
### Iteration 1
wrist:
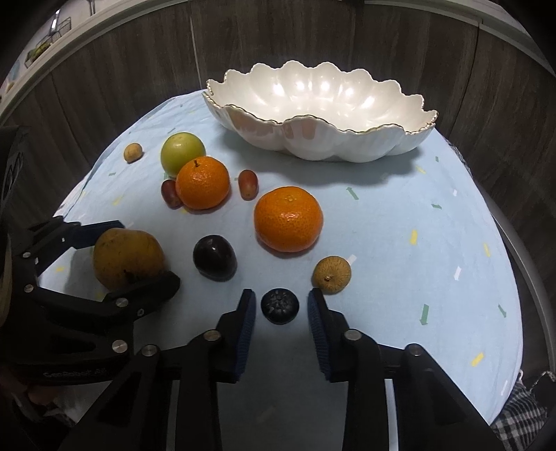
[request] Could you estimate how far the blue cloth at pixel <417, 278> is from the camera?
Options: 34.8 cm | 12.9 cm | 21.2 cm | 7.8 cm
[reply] 12.9 cm

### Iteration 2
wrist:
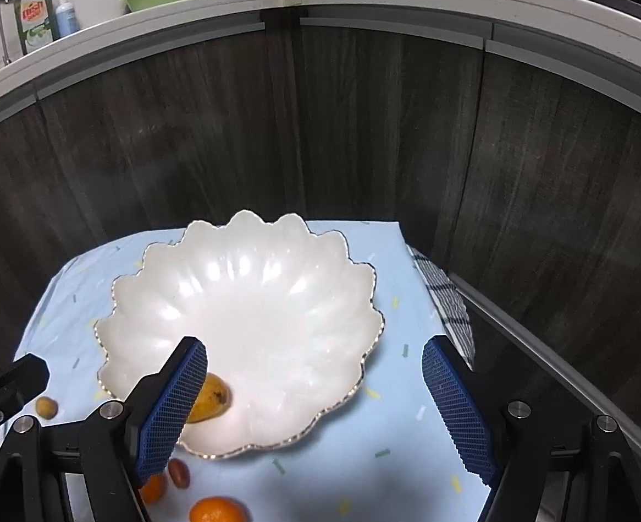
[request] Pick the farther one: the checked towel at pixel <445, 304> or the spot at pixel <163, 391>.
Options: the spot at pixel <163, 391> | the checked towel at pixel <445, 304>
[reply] the checked towel at pixel <445, 304>
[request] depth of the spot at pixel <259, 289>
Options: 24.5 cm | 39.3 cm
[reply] 39.3 cm
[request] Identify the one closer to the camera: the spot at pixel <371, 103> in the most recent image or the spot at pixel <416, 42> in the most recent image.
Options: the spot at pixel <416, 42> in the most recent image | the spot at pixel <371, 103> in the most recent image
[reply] the spot at pixel <416, 42> in the most recent image
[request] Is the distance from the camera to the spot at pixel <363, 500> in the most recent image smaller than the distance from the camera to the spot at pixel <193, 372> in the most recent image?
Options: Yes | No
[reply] No

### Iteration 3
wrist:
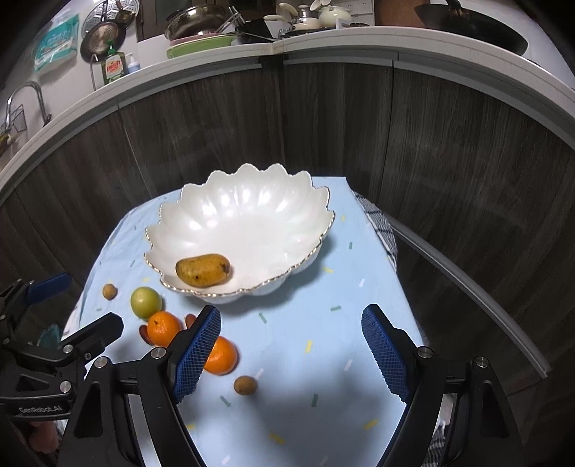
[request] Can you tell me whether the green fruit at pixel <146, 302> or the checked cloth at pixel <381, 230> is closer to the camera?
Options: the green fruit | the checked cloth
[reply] the green fruit
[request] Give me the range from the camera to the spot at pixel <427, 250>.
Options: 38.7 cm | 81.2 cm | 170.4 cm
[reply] 38.7 cm

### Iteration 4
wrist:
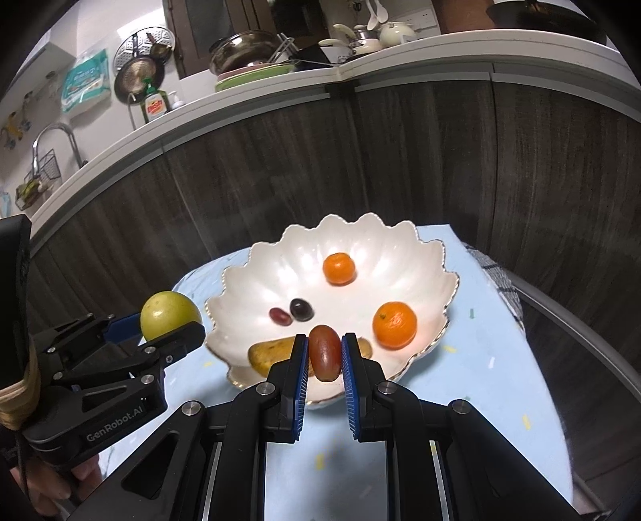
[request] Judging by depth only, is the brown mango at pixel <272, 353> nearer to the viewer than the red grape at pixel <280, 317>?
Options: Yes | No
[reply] Yes
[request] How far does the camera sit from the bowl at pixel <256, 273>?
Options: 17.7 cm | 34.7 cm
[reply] 34.7 cm
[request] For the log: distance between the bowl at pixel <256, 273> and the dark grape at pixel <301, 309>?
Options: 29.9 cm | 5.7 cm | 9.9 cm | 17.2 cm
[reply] 9.9 cm
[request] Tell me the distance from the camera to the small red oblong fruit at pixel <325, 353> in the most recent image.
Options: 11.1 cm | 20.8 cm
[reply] 11.1 cm
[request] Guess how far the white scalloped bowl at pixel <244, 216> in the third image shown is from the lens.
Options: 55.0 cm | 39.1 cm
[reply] 39.1 cm
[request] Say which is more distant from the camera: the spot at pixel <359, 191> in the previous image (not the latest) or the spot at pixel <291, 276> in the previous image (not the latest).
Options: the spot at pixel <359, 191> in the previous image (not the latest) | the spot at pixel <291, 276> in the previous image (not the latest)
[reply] the spot at pixel <359, 191> in the previous image (not the latest)
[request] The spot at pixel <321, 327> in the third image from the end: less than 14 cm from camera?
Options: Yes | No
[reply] No
